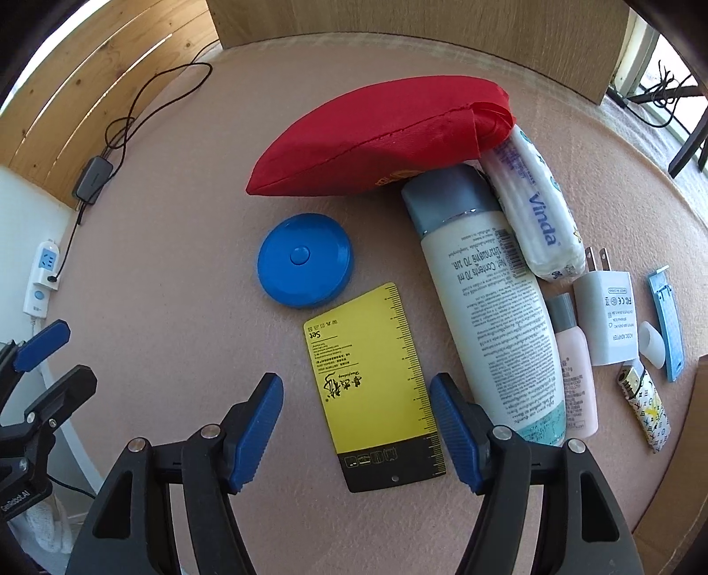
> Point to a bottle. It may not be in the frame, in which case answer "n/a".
(491, 319)
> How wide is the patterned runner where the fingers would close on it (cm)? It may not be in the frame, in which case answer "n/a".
n/a
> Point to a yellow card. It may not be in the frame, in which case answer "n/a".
(372, 381)
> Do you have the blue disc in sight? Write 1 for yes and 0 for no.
1
